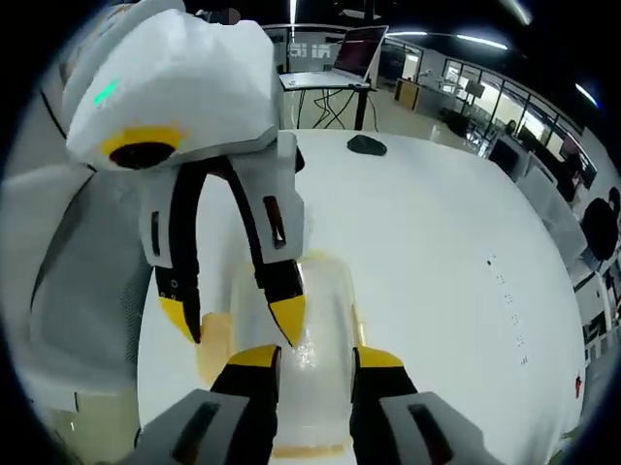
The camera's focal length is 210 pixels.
* **the container at <320, 320> camera distance:** 229 millimeters
* **viewer distance to the spot at <297, 176>:** 386 millimeters
* **measured depth of the white table at <437, 242>:** 305 millimeters
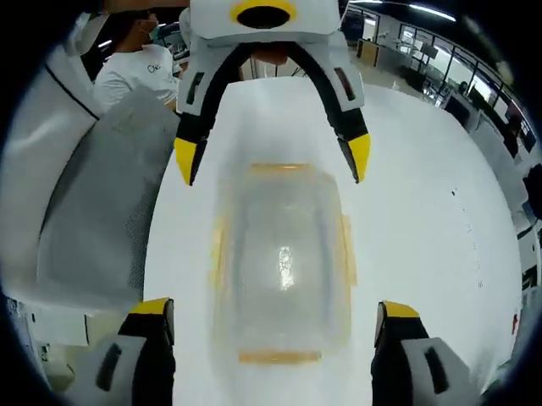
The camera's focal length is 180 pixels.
* **the container at <282, 262> camera distance:** 206 millimeters
* **viewer distance to the spot at <163, 116>:** 309 millimeters
* **measured depth of the spot at <361, 288>:** 185 millimeters
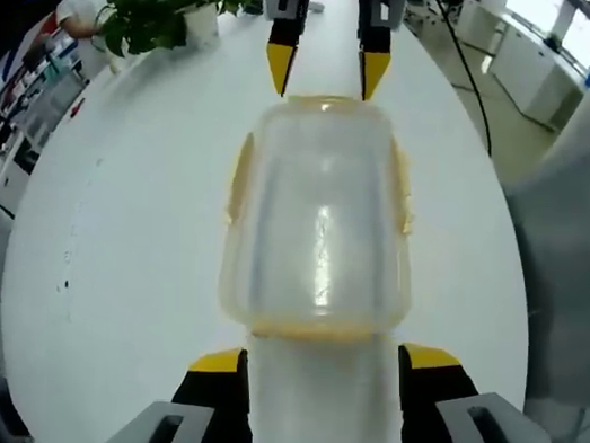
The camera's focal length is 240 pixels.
* **the spot at <148, 210> camera distance:** 245 millimeters
* **viewer distance to the spot at <349, 65>:** 329 millimeters
* **measured depth of the spot at <255, 182>:** 242 millimeters
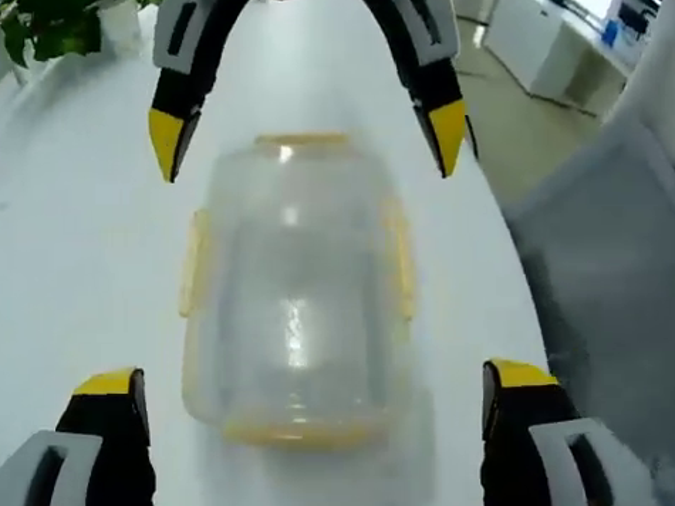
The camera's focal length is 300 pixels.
* **the spot at <176, 39> camera distance:** 96 millimeters
* **viewer distance to the spot at <161, 76>:** 107 millimeters
* **measured depth of the spot at <557, 326>:** 233 millimeters
